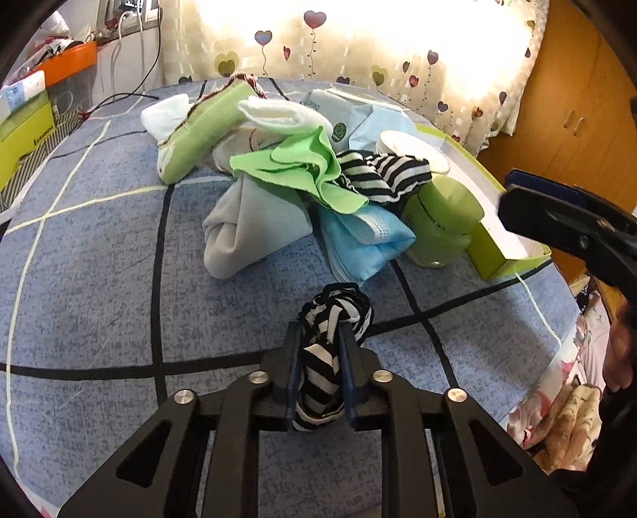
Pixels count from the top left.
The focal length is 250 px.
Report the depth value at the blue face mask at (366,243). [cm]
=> The z-distance from the camera to the blue face mask at (366,243) is 13.5 centimeters.
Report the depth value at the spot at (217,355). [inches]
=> The spot at (217,355) has a depth from the camera of 4.5 inches.
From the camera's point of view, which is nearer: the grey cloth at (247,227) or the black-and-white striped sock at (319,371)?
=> Comparing the grey cloth at (247,227) with the black-and-white striped sock at (319,371), the nearer to the camera is the black-and-white striped sock.
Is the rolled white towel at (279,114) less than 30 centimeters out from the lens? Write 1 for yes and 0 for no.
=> 1
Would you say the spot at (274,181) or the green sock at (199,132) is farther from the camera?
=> In this photo, of the spot at (274,181) and the green sock at (199,132), the more distant one is the green sock at (199,132).
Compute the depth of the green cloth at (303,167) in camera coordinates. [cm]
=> The green cloth at (303,167) lies at roughly 13.8 centimeters from the camera.
